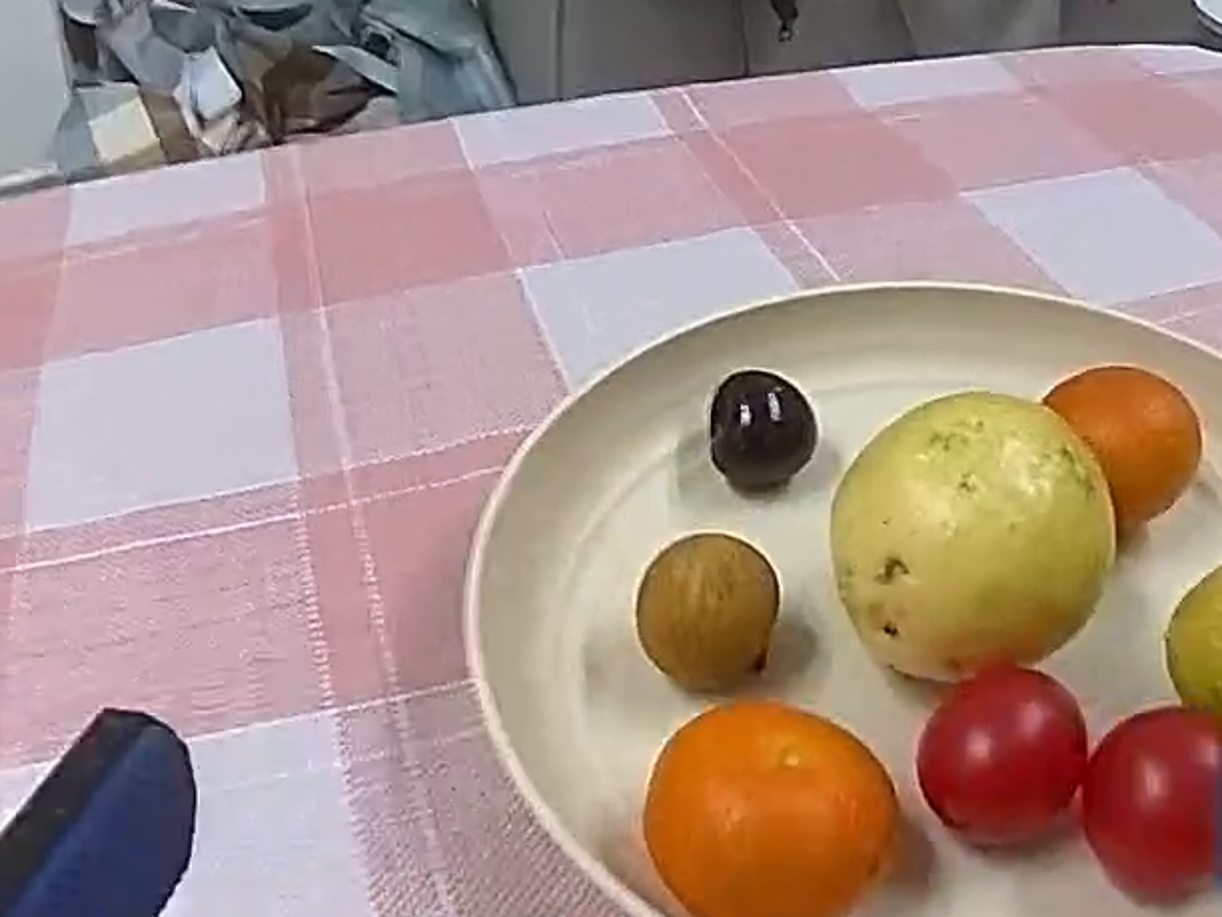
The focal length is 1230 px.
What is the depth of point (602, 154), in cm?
42.5
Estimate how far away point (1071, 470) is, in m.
0.206
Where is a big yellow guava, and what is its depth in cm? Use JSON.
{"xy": [971, 536], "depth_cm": 20.1}
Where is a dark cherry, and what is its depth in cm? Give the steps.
Pixel: (761, 430)
Endpoints: (762, 370), (762, 494)
Span in pixels = 494 - 370 = 124 px
True span ≈ 2.7 cm
Distance = focal length × true span / span in pixels = 1230 × 2.7 / 124 = 26.8 cm
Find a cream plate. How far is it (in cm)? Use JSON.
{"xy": [538, 636], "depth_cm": 22.9}
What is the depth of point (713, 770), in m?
0.179
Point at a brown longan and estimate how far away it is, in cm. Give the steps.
Pixel: (711, 610)
Endpoints: (633, 615), (779, 615)
Span in pixels = 779 - 633 = 146 px
True span ≈ 2.7 cm
Distance = focal length × true span / span in pixels = 1230 × 2.7 / 146 = 22.7 cm
